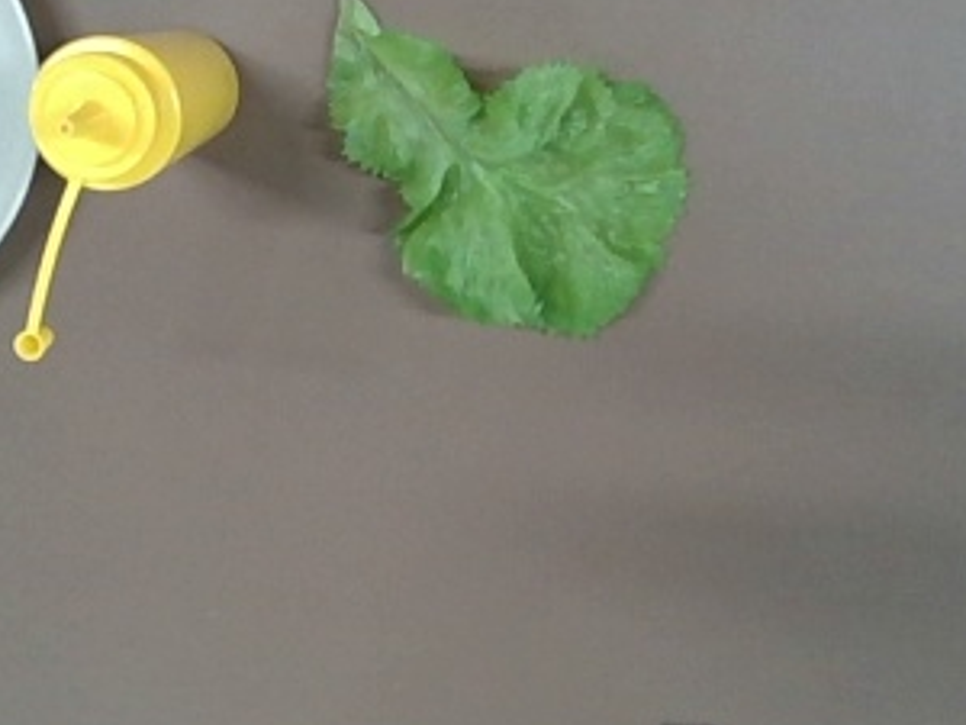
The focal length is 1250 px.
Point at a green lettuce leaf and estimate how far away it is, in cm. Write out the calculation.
Location: (539, 182)
Opposite edges: (344, 135), (667, 235)
Apparent span = √((667 - 344)² + (235 - 135)²) = 338 px
Actual span ≈ 14.1 cm
Distance from the camera = focal length · actual span / apparent span = 1250 · 14.1 / 338 = 52.1 cm
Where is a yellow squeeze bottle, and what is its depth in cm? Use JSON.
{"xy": [123, 104], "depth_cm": 37.1}
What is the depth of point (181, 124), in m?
0.39
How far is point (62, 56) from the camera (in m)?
0.38
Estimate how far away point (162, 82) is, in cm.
38.5
